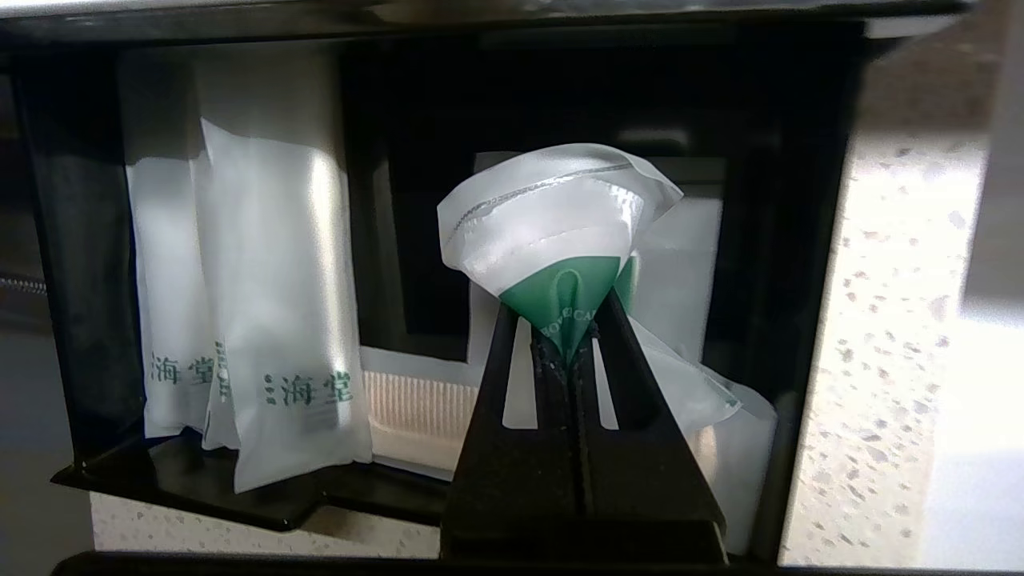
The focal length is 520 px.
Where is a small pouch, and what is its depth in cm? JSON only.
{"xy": [552, 233], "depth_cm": 11.4}
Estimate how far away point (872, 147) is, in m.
0.137
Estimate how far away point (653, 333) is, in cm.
14.0
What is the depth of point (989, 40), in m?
0.127
